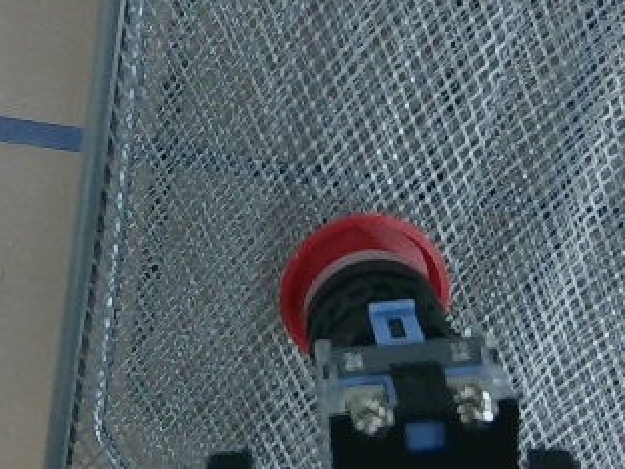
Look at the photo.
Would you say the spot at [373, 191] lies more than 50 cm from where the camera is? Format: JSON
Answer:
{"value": false}
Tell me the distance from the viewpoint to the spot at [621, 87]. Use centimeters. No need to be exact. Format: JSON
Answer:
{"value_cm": 34}
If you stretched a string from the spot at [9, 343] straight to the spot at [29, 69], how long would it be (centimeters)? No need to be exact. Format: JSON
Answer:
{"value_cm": 12}
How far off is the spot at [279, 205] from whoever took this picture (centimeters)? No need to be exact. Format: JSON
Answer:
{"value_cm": 36}
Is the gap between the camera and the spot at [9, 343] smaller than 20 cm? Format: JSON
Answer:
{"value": false}
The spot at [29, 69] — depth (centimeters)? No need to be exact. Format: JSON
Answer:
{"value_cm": 35}
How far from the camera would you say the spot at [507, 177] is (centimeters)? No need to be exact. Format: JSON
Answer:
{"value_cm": 35}
